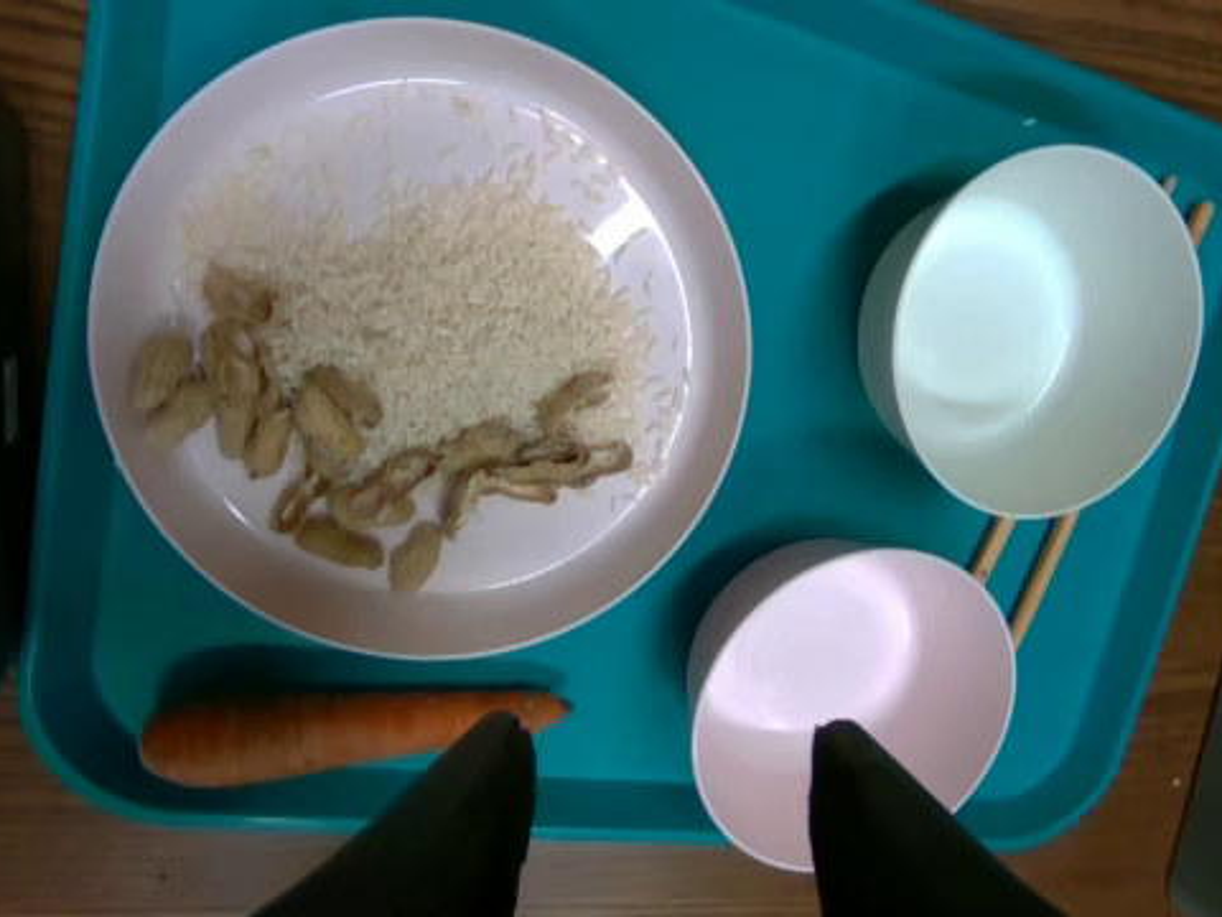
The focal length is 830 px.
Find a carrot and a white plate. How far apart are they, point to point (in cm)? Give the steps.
Carrot: at (245, 739), depth ≈ 24.8 cm
White plate: at (426, 98), depth ≈ 23.6 cm
Difference across the image ≈ 19.7 cm
Depth difference = 24.8 - 23.6 = 1.2 cm
Distance = sqrt(difference across the image^2 + depth difference^2) = sqrt(19.7^2 + 1.2^2) = 19.7 cm
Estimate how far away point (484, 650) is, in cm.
26.5
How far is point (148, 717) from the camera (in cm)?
25.9
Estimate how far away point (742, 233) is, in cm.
27.8
